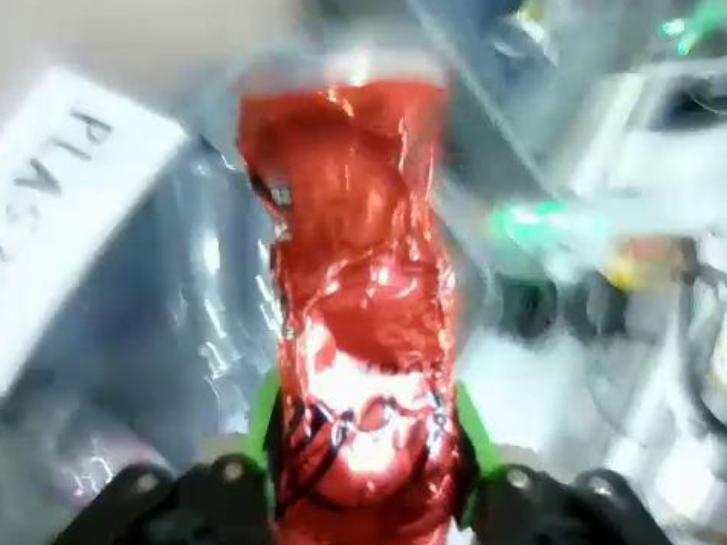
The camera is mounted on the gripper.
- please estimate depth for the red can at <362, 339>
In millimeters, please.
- around 121 mm
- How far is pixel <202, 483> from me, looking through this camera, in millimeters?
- around 102 mm
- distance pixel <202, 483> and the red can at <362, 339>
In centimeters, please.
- around 4.6 cm
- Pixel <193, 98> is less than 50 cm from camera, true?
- yep
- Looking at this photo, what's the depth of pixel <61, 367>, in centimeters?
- around 27.2 cm
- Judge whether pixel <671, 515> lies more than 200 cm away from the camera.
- nope
